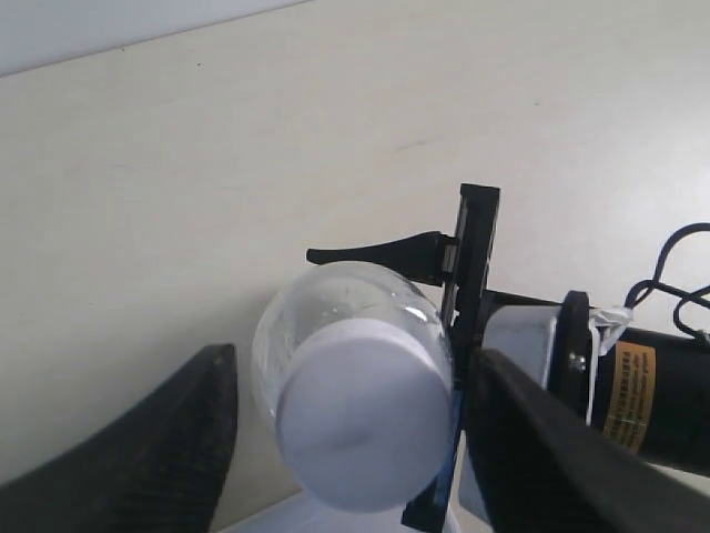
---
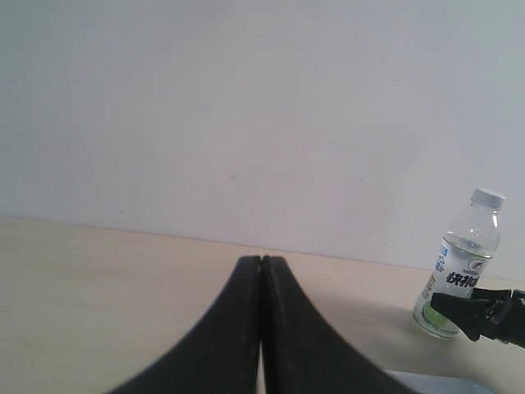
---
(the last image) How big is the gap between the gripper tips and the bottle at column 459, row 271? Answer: 44.5 centimetres
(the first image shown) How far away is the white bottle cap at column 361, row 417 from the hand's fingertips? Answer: 0.7 centimetres
